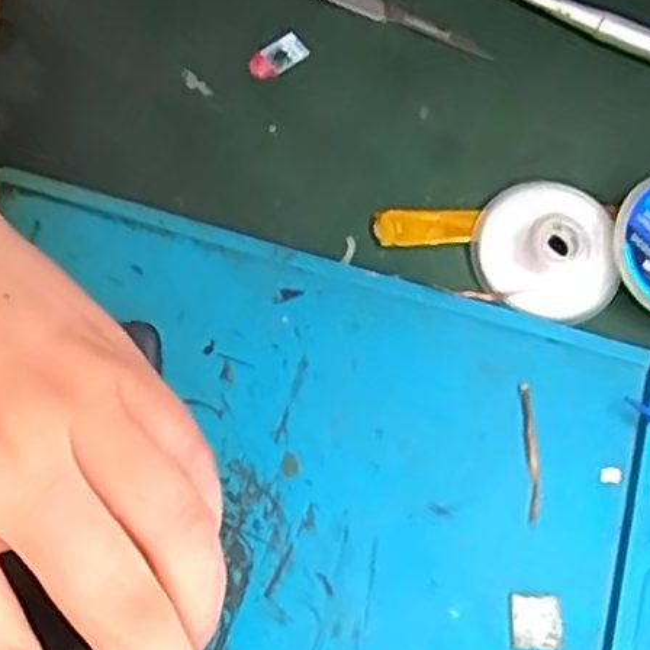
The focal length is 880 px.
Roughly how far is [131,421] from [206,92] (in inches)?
5.25

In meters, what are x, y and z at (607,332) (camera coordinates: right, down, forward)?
(0.082, 0.003, 0.268)

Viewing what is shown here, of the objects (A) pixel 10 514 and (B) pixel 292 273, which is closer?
(A) pixel 10 514

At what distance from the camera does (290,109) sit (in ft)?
0.951

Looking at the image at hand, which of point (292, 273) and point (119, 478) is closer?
point (119, 478)

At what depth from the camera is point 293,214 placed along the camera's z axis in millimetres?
278

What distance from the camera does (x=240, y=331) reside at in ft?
0.842

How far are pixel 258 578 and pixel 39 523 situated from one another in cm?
7.4

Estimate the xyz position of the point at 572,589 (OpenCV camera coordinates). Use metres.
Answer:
(0.066, 0.072, 0.242)

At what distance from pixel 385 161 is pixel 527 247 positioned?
0.054m

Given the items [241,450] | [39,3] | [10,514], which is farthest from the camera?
[39,3]

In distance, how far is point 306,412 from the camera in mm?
251

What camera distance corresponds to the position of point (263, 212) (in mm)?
275

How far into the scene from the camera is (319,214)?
0.279 metres

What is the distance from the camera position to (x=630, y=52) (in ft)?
1.003

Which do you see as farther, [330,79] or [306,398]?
[330,79]

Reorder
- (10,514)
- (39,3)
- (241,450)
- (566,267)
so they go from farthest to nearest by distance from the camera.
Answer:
(39,3)
(566,267)
(241,450)
(10,514)

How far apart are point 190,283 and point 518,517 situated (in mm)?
115

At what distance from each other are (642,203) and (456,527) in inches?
4.36

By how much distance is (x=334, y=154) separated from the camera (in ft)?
0.950

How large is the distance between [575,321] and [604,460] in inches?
1.66

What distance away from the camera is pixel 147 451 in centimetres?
19.5

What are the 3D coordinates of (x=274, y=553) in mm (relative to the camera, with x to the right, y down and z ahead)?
(-14, 62, 236)
